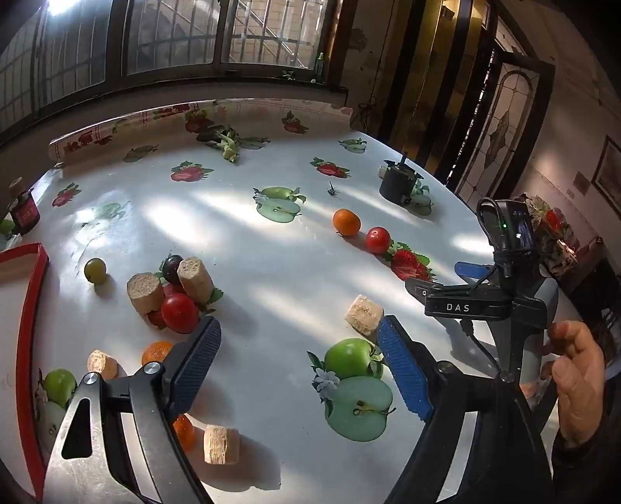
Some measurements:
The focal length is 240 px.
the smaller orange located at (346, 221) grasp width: 38 millimetres
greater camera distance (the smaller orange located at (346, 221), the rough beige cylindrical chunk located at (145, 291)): the smaller orange
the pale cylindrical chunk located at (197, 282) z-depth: 186 millimetres
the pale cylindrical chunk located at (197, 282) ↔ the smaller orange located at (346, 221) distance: 185 millimetres
